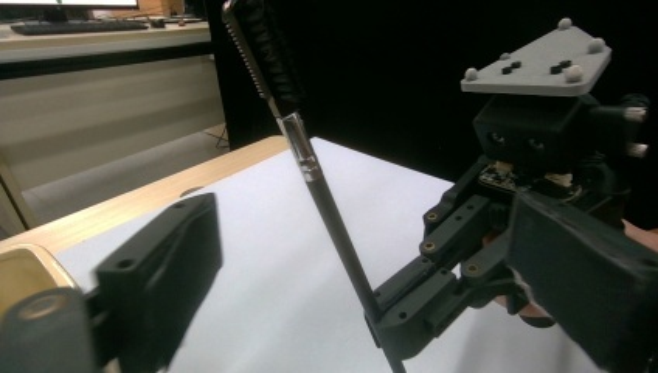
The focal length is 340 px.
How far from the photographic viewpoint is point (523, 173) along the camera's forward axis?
170 millimetres

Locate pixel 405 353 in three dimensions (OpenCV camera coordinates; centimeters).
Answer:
(3.0, 6.5, 13.0)

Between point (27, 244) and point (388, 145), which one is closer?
point (27, 244)

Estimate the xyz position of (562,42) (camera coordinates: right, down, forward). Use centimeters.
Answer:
(12.2, -7.4, 17.3)

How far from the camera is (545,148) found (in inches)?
5.91

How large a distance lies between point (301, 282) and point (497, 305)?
0.19 m

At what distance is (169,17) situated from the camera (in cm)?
170.4

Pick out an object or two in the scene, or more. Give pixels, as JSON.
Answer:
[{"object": "stem", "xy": [326, 202]}]

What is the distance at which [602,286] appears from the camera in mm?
65

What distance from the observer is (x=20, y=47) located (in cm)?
103.0

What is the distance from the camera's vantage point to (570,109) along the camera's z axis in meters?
0.14

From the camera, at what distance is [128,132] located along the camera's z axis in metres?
1.43

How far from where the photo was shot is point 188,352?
10.23 inches

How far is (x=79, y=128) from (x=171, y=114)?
0.38 meters

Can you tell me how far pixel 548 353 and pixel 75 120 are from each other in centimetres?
154.7

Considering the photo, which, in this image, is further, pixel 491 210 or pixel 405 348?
pixel 491 210

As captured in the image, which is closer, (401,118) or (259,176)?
(259,176)

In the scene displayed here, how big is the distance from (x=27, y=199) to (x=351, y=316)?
1565 millimetres
